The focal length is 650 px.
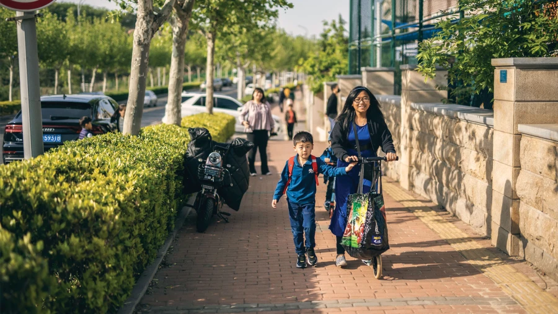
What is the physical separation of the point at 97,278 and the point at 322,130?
18.4m

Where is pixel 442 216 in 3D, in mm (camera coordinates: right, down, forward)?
(2251, 825, 8977)

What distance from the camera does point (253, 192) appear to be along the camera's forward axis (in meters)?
11.4

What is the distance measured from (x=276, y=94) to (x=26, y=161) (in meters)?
59.8

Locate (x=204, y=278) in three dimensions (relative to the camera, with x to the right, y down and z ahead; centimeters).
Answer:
(-71, 116, 625)

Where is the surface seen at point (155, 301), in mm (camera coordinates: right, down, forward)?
(-1053, 1227, 5543)

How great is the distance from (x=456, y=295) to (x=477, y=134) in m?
2.91

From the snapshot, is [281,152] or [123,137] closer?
[123,137]

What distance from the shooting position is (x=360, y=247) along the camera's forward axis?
595 cm

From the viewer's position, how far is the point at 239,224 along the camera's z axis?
8.72m

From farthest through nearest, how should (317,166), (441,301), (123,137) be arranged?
(123,137) > (317,166) > (441,301)

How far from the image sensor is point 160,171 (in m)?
6.66

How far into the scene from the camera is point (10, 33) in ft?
108

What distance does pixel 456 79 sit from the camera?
30.8 feet

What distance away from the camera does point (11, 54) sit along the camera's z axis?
35500 mm

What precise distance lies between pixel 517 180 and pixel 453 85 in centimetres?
436

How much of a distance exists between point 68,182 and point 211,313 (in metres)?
1.58

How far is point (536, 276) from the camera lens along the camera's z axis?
6074 mm

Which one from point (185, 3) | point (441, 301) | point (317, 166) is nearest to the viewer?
point (441, 301)

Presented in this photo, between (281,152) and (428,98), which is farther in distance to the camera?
(281,152)

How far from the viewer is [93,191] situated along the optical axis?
4855 mm

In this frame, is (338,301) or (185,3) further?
(185,3)

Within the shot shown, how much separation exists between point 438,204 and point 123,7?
654 centimetres
